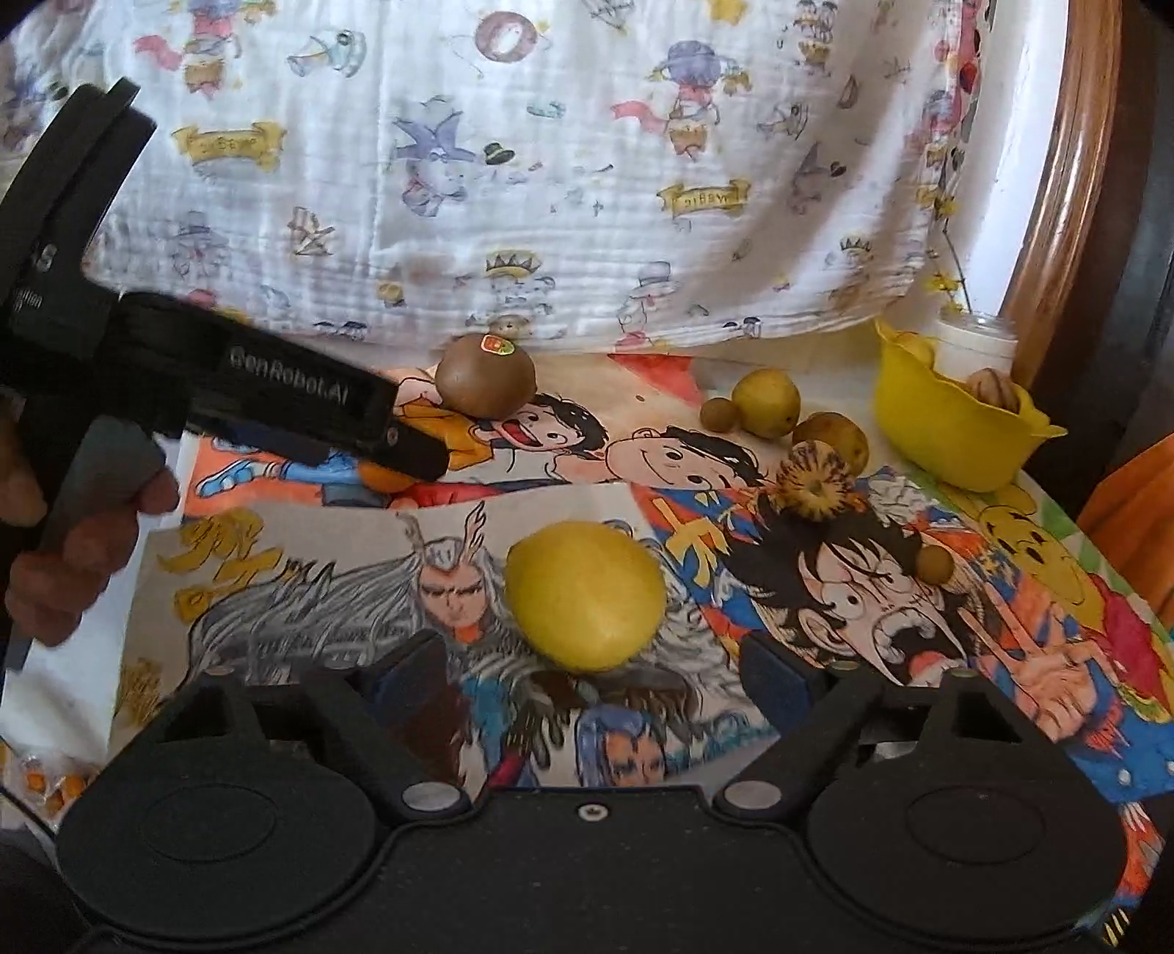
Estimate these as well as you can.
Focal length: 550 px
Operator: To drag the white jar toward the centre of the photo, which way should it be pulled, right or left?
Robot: Left
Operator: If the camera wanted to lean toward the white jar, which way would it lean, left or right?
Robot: Right
